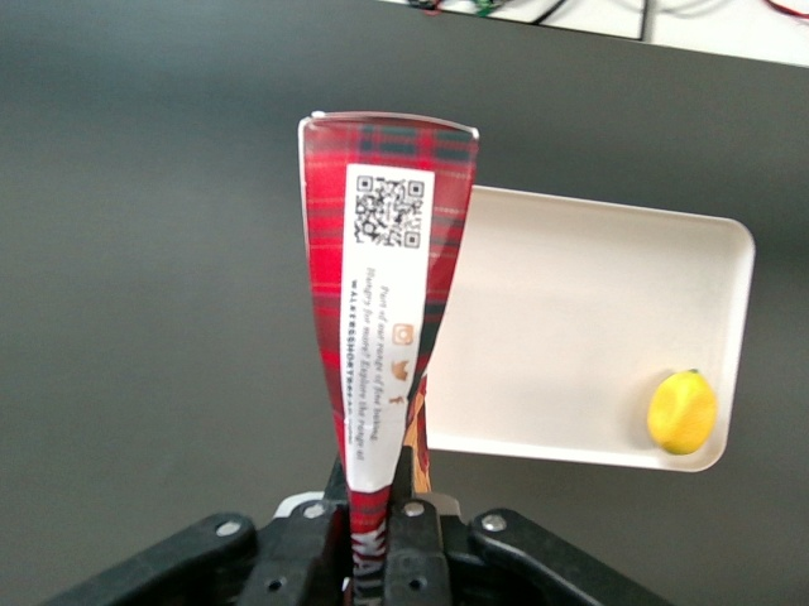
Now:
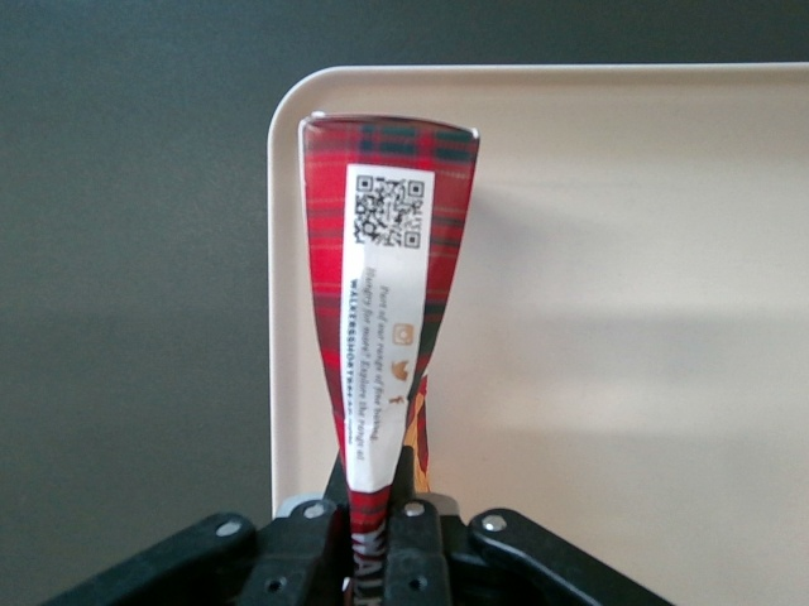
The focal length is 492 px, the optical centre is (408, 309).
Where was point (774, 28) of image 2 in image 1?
[603, 188]
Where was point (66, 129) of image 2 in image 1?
[281, 189]
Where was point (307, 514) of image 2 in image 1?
on the gripper
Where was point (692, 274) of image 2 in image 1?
[565, 288]
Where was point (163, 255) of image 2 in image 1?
hidden
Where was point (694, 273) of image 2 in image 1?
[567, 288]
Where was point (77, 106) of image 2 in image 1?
[288, 179]
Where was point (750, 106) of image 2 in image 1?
[593, 218]
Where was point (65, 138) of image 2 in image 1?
[280, 193]
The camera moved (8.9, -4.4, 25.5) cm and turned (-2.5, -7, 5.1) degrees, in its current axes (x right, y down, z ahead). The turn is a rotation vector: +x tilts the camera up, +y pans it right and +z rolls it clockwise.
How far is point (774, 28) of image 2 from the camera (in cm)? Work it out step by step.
Same point in image 1: (603, 188)
Lens distortion: small
Without the rotation = (603, 188) rotated by (2.5, 7, -5.1) degrees = (666, 136)
Disparity in x = 666 - 774 = -108 px
Pixels from centre = 666 - 408 = 258 px
Depth = (focal length * move right - pixels from centre * move ahead) / disparity = (492 * 8.9 - 258 * 25.5) / (-108) = (4378.8 - 6579) / (-108) = -2200.2 / (-108) = 20.4 cm
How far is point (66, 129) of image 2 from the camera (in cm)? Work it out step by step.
Same point in image 1: (281, 189)
Lens distortion: small
Without the rotation = (281, 189) rotated by (2.5, 7, -5.1) degrees = (331, 178)
Disparity in x = 331 - 66 = 265 px
Pixels from centre = 331 - 408 = -77 px
Depth = (focal length * move right - pixels from centre * move ahead) / disparity = (492 * 8.9 - (-77) * 25.5) / 265 = (4378.8 - (-1963.5)) / 265 = 6342.3 / 265 = 23.9 cm
